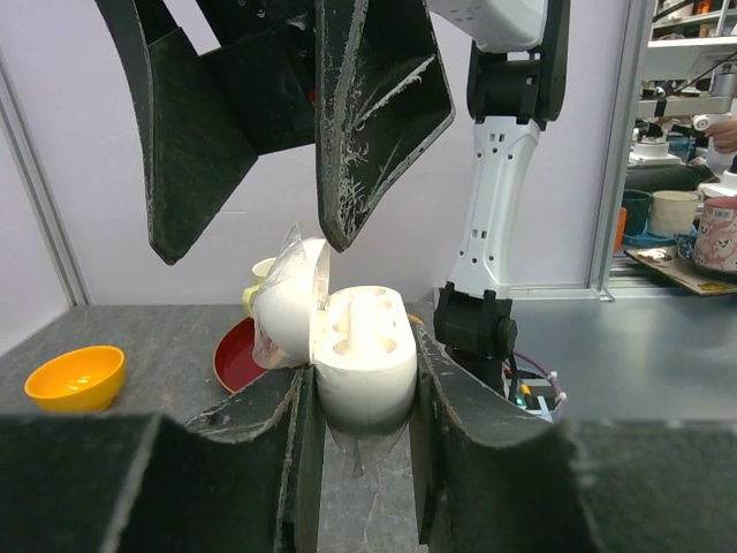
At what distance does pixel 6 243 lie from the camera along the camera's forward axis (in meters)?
0.776

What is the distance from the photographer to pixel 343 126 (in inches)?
5.14

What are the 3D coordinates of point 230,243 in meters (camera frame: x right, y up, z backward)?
(-0.272, 0.066, -0.850)

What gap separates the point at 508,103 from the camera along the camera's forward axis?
46.9 cm

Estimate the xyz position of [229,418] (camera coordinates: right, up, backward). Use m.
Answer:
(-0.024, -0.024, -0.076)

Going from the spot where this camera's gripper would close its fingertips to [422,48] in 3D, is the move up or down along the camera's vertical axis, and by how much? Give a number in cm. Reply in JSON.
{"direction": "up", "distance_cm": 10.0}

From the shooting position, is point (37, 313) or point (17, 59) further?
point (37, 313)

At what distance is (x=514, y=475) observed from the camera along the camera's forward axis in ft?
0.147

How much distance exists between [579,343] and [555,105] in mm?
357

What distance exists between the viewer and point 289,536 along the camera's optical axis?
7.2 centimetres

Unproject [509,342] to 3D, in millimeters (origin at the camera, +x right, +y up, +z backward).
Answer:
(148, -71, -497)

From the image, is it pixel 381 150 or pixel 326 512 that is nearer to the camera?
pixel 381 150

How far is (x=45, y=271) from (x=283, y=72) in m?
0.895

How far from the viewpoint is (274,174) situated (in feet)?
2.594

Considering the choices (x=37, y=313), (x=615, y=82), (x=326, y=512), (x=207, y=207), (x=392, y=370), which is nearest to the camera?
(x=392, y=370)

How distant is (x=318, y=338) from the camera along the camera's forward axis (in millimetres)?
106

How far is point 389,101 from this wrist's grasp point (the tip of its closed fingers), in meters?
0.080

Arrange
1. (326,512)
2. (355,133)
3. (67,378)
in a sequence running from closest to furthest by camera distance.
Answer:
(355,133)
(326,512)
(67,378)

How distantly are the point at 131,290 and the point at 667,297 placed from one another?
1.008 meters

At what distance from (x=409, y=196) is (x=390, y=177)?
2.119 feet

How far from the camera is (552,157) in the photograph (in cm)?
74.0

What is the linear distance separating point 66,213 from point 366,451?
963 mm

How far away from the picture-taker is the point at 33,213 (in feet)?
2.721

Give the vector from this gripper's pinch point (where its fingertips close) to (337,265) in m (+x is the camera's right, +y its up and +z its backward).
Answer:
(-0.069, 0.043, -0.703)

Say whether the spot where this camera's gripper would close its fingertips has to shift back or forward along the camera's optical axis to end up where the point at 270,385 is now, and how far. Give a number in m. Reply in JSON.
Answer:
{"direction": "back", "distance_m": 0.054}

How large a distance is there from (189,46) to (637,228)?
1.055 metres

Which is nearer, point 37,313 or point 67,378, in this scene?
point 67,378
